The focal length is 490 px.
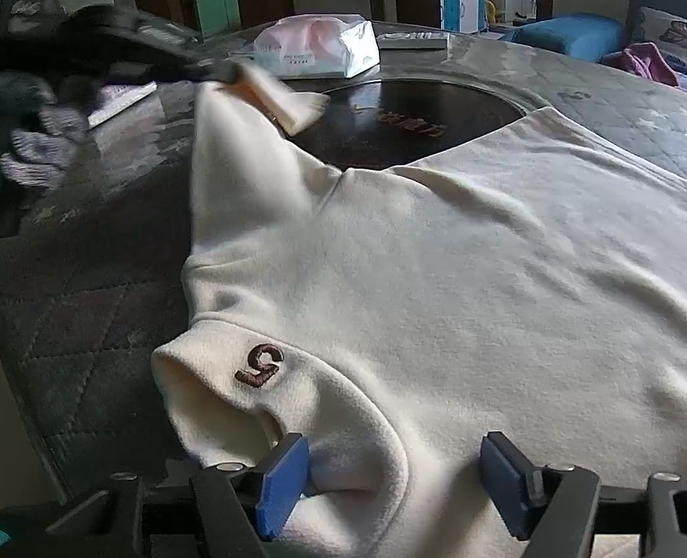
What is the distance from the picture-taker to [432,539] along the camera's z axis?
132mm

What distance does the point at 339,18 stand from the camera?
501 millimetres

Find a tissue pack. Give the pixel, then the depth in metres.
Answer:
[318, 44], 0.489 metres

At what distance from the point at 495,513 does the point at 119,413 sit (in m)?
0.163

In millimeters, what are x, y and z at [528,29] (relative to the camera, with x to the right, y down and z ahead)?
(510, -738, 1207)

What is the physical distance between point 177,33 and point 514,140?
25.1cm

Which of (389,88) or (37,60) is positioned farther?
(389,88)

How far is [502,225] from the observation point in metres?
0.258

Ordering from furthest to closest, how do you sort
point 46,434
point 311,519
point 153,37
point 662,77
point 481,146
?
1. point 662,77
2. point 481,146
3. point 153,37
4. point 46,434
5. point 311,519

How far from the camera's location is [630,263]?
0.222m

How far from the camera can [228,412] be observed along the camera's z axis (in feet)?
0.539

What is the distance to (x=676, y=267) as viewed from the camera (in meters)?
0.217

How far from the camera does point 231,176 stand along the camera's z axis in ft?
0.897

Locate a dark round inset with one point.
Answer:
[412,124]

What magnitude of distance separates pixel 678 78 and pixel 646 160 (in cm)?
131.1

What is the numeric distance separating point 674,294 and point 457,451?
14.3cm

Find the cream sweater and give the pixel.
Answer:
(525, 281)

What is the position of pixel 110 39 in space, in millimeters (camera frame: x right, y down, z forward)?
(-135, -139, 232)

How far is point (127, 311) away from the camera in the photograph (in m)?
0.251

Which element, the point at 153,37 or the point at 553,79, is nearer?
the point at 153,37

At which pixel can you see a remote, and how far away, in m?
(412,41), 0.597 m
